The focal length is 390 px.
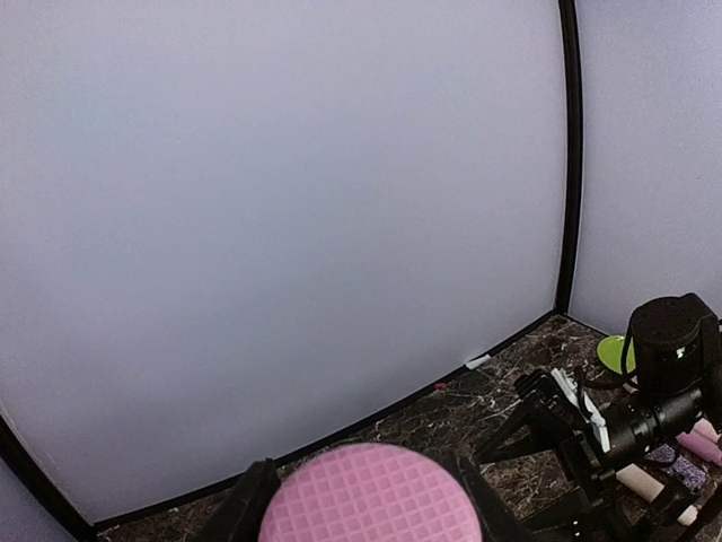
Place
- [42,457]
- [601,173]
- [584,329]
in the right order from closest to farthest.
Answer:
[42,457], [601,173], [584,329]

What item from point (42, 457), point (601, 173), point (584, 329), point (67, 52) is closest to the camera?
point (67, 52)

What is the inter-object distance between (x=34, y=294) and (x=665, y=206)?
1101 mm

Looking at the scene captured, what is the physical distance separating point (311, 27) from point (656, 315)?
0.50 meters

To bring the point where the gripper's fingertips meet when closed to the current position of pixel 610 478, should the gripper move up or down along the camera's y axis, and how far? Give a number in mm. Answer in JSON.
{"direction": "down", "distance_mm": 93}

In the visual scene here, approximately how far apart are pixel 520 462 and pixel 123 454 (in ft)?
2.03

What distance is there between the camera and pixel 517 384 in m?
0.25

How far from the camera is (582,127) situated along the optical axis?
0.75 metres

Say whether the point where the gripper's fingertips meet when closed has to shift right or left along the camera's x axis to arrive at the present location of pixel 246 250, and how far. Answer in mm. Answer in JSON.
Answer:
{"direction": "left", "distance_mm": 140}

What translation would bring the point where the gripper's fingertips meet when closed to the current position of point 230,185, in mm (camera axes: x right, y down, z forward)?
(-152, -162, 364)

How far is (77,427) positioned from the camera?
0.43m

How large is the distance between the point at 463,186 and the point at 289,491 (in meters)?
0.65

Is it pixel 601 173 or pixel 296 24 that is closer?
pixel 296 24

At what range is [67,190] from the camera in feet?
1.16

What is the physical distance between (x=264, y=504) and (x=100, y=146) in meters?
0.44

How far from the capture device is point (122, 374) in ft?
1.47

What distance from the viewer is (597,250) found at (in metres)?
0.82

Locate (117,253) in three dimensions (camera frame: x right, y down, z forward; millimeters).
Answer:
(-281, -23, 407)

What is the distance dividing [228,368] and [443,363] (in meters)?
0.44

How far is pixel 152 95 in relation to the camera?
0.37 metres

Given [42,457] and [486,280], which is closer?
[42,457]

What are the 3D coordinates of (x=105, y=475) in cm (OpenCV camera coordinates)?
(-38.7, 31.9, 46.5)

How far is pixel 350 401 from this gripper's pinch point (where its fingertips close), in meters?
0.60

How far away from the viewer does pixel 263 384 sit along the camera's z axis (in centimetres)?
56.2

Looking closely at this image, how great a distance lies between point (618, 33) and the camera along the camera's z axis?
57.7 centimetres

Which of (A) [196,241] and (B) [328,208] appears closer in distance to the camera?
(A) [196,241]

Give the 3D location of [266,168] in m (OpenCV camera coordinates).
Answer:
(-0.108, -0.132, 0.474)
